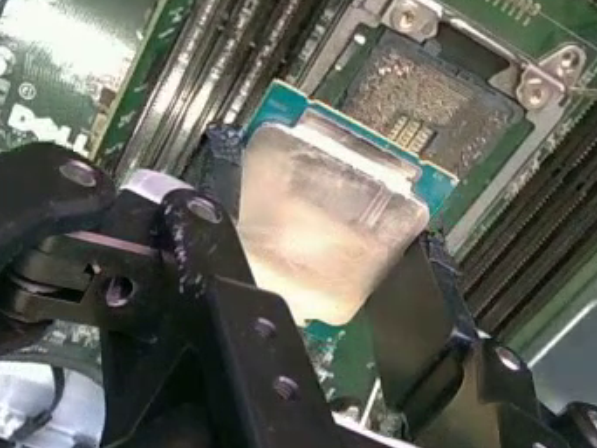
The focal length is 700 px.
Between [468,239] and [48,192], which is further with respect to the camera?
[468,239]

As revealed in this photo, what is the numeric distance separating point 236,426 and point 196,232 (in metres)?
0.04

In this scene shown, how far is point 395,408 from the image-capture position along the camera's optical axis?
5.09 inches

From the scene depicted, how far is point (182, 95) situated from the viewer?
210 millimetres

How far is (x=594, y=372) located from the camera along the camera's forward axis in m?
0.24

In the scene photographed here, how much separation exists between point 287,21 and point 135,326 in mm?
122

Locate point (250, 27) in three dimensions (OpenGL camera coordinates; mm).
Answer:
(-14, 56, -201)

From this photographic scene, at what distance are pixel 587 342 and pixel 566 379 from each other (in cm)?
1.5

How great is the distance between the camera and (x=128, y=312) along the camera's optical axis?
0.11m

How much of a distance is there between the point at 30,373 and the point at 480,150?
20.4 cm

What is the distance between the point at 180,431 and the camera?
7.4 centimetres

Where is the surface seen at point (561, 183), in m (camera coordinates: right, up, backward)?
(0.086, 0.013, -0.231)

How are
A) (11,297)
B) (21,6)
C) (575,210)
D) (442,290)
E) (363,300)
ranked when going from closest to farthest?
(11,297) → (442,290) → (363,300) → (21,6) → (575,210)

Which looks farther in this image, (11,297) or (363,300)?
(363,300)

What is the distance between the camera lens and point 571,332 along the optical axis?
0.25 m

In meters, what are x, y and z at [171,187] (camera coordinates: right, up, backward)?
(-0.023, 0.007, -0.124)

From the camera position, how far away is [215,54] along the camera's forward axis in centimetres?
20.4

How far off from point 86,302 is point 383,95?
13.3cm

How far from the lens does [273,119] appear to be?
138 millimetres

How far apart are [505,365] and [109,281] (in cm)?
6.7

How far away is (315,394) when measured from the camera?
80 millimetres

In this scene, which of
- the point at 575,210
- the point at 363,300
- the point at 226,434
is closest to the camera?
the point at 226,434

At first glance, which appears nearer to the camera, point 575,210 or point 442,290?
point 442,290
